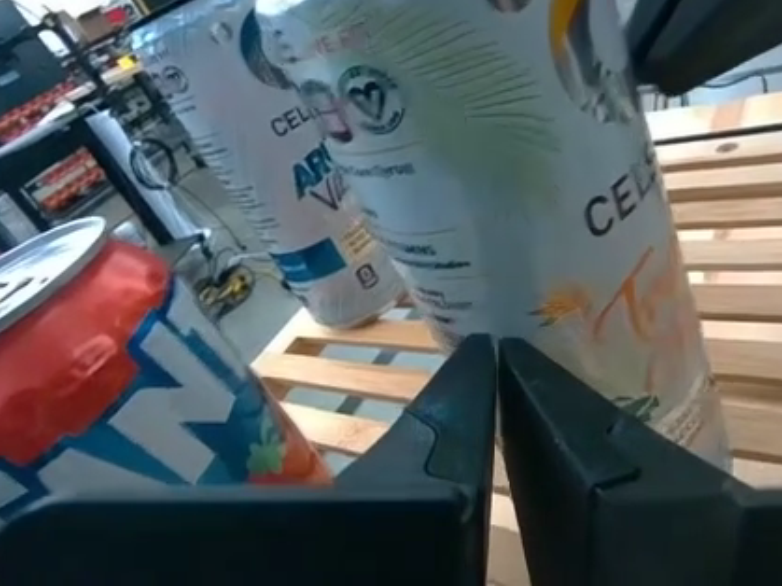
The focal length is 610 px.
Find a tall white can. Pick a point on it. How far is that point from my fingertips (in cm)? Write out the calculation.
Where the fingertips would meet: pixel (496, 361), depth ≈ 11.0 cm
Tall white can: pixel (254, 131), depth ≈ 23.5 cm
Forward = object depth - fingertip depth = 23.5 - 11.0 = 12.5 cm
Right of the fingertips ≈ -8.2 cm
Down from the fingertips ≈ -6.7 cm
Distance = √(forward² + right² + down²) = √(12.5² + (-8.2)² + (-6.7)²) = 16.4 cm
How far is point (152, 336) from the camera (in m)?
0.121
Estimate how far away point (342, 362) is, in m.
0.272
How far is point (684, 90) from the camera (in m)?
0.120
